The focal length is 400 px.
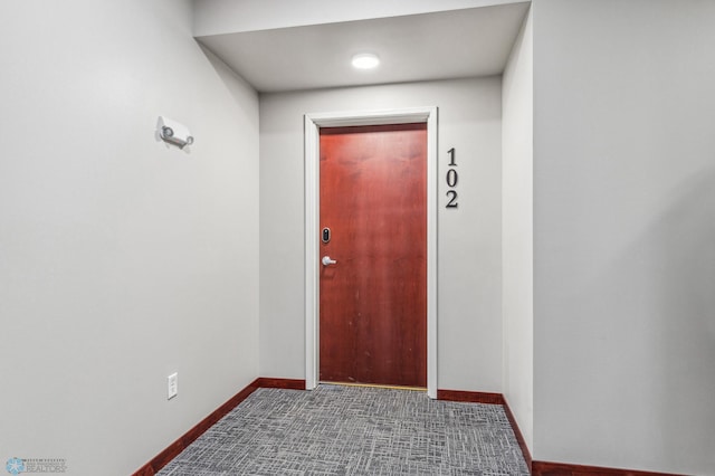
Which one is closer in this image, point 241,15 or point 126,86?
point 126,86

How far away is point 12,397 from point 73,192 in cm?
68

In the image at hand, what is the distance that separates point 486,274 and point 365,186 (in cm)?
103

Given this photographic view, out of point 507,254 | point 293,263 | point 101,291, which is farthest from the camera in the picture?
point 293,263

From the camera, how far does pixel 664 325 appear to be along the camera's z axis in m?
1.74

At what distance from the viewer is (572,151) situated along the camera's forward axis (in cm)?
180

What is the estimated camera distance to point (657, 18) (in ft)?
5.70

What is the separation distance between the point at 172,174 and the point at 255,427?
4.78ft

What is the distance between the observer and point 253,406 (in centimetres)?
257

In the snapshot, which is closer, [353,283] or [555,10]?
[555,10]

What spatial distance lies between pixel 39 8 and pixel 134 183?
664 millimetres

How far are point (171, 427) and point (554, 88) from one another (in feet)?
7.93

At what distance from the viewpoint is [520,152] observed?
6.90 ft

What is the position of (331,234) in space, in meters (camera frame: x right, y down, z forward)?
(-0.19, -0.03, 2.93)

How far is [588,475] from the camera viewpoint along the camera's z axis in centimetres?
177

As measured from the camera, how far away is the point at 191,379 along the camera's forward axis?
6.97ft

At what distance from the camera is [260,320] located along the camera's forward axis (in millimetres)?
2932

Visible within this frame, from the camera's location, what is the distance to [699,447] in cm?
171

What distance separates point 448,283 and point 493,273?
0.30 metres

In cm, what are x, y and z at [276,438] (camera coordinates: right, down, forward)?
(-43, 107, 214)

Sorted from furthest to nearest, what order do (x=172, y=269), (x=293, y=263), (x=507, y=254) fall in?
(x=293, y=263) > (x=507, y=254) > (x=172, y=269)

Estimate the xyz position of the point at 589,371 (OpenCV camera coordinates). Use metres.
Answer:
(1.04, 0.60, 1.79)

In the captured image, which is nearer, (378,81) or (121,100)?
(121,100)
